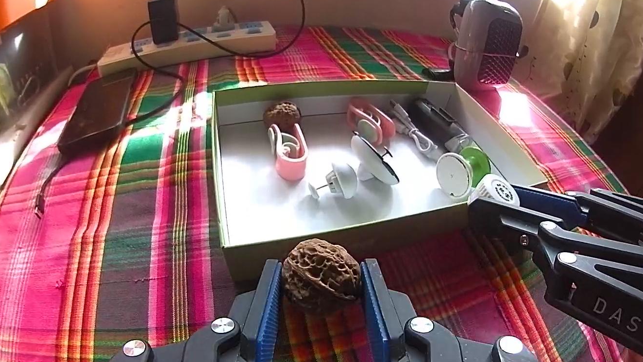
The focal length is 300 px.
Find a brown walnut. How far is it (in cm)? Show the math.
Pixel: (323, 275)
Edge pixels: (321, 240), (321, 314)
Apparent span = 314 - 240 = 74 px
Actual span ≈ 2.8 cm
Distance from the camera = focal length · actual span / apparent span = 300 · 2.8 / 74 = 11.4 cm
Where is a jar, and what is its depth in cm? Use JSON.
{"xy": [495, 192], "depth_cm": 13.8}
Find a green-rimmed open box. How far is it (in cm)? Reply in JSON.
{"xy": [408, 226], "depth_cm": 15.6}
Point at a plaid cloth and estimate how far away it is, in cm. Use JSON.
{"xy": [126, 250], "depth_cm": 15.7}
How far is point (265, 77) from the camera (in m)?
0.314
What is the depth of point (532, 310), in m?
0.151
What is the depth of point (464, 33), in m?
0.309
